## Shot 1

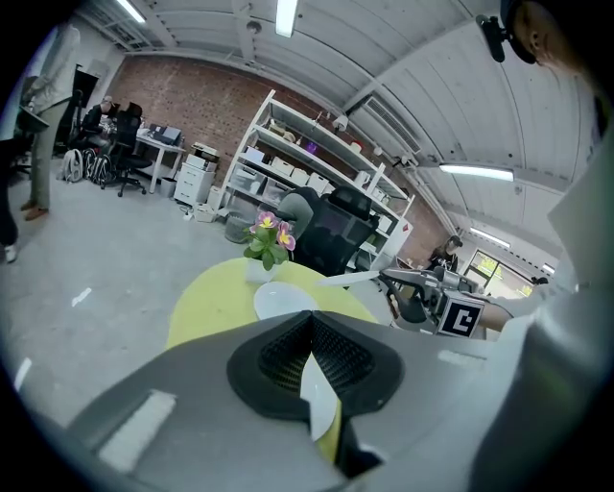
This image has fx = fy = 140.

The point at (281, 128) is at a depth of 5.4 feet.
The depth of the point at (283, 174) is 5.9 feet.
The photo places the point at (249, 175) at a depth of 5.3 feet.
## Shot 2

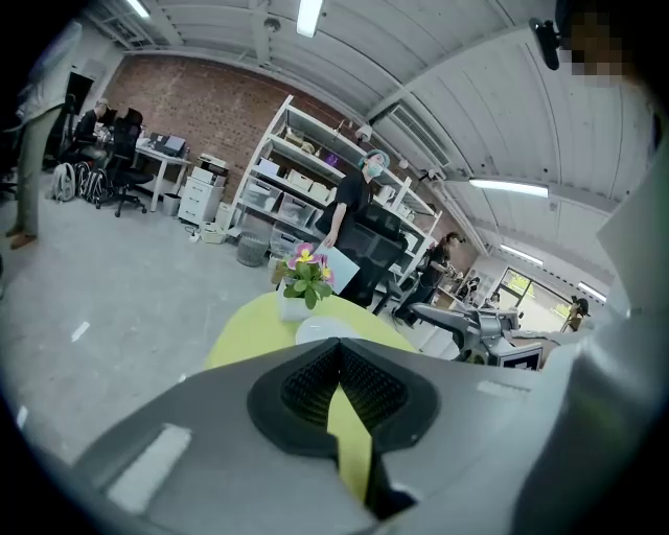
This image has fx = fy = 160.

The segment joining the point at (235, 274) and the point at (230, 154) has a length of 6.1 feet.
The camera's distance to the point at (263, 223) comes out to 7.4 feet.
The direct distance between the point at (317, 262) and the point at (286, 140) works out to 6.7 feet.
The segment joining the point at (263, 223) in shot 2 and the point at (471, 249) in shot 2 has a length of 19.7 feet.
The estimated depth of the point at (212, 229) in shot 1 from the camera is 5.4 feet.
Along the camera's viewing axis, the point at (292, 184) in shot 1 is 6.7 feet out.
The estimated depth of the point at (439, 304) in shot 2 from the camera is 9.4 feet.
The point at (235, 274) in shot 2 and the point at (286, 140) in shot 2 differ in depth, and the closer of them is the point at (235, 274) in shot 2.
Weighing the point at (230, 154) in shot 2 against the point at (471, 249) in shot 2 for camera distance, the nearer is the point at (230, 154) in shot 2.
